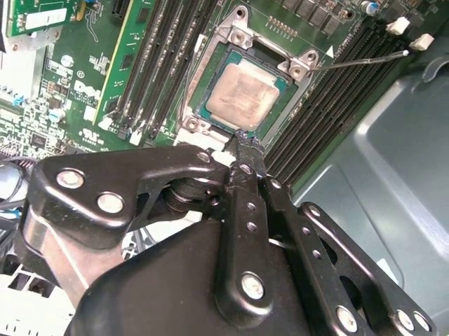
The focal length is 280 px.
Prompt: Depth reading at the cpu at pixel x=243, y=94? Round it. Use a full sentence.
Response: The depth of the cpu at pixel x=243, y=94 is 20cm.

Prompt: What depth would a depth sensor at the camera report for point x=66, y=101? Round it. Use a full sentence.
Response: Looking through the camera, point x=66, y=101 is about 21cm away.

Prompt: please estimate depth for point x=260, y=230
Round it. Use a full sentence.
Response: From where the picture was taken, point x=260, y=230 is about 8cm away.

